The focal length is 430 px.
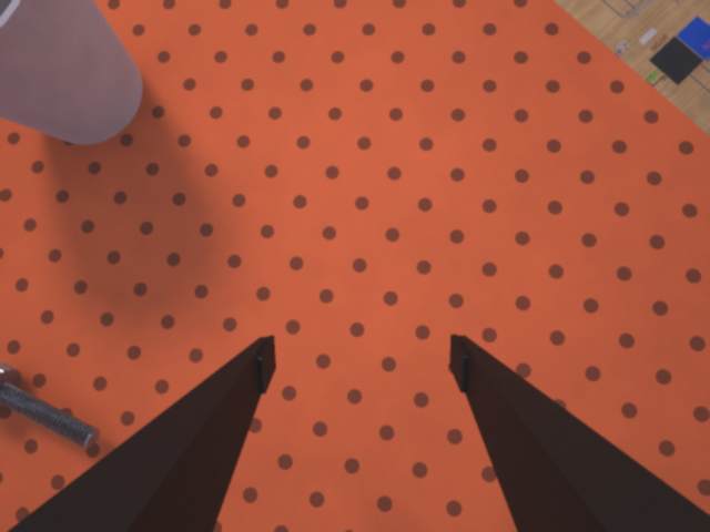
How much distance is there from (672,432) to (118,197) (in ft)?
1.038

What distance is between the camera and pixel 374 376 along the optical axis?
223 millimetres

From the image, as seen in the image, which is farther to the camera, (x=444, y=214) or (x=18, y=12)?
(x=444, y=214)

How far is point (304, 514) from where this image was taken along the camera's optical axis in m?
0.217

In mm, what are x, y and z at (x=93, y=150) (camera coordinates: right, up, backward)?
(-151, 67, -248)

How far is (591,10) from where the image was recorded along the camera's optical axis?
0.904 metres

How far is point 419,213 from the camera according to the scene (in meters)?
0.233

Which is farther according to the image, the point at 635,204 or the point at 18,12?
the point at 635,204

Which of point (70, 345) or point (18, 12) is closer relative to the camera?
point (18, 12)

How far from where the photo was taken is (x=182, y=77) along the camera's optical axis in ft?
0.823

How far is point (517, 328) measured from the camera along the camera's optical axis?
222 mm

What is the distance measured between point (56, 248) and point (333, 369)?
6.70 inches

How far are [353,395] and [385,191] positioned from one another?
0.110 metres

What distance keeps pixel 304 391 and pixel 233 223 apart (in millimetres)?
99

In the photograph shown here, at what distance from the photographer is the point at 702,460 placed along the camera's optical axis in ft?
0.687

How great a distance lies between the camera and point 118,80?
22.4cm

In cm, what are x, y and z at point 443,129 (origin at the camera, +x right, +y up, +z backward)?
(4.9, 7.6, -23.8)
